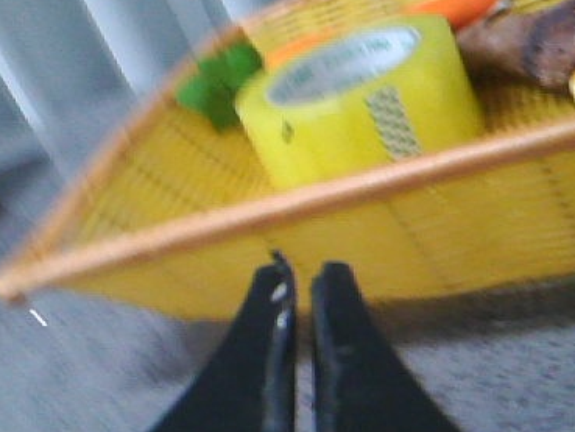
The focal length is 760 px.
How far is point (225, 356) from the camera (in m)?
0.085
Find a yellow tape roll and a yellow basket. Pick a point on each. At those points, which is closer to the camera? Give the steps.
Yellow tape roll: pixel (377, 95), depth ≈ 32.5 cm
Yellow basket: pixel (561, 192), depth ≈ 21.2 cm
Comparison: 21.2 < 32.5
Answer: yellow basket
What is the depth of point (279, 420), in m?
0.074
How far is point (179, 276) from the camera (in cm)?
27.0
